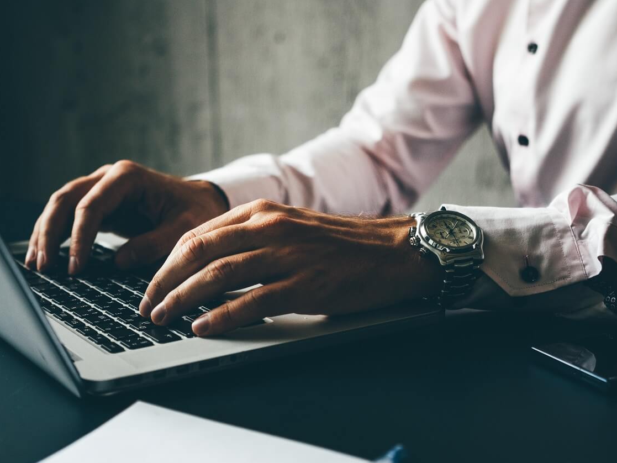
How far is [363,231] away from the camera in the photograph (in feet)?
2.52

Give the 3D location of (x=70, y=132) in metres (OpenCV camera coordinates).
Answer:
(-1.00, -0.41, 3.43)

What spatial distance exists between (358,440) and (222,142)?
2670mm

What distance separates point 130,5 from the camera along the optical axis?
321 centimetres

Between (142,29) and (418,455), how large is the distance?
2.95 metres

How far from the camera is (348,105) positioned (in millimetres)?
2701

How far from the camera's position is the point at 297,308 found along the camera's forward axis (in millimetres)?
678

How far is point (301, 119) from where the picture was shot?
283cm

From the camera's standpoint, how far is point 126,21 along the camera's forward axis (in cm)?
324

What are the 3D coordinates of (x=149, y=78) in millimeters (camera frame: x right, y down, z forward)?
(-622, -597, 3223)

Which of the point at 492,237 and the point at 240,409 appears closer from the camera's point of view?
the point at 240,409

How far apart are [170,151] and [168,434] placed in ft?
9.22

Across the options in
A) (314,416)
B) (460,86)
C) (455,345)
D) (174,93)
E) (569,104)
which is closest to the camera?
(314,416)

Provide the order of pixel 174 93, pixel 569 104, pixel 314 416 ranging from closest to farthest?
pixel 314 416 → pixel 569 104 → pixel 174 93

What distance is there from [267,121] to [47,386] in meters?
2.40

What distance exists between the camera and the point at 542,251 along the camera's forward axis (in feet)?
2.47

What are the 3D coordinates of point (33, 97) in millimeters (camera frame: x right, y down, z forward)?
(-1153, -561, 3440)

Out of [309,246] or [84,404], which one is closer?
[84,404]

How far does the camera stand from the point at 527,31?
49.8 inches

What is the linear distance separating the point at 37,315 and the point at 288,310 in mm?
224

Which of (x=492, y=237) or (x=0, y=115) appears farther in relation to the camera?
(x=0, y=115)

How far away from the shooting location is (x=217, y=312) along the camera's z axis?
0.64 m

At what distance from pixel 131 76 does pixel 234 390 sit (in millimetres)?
2862
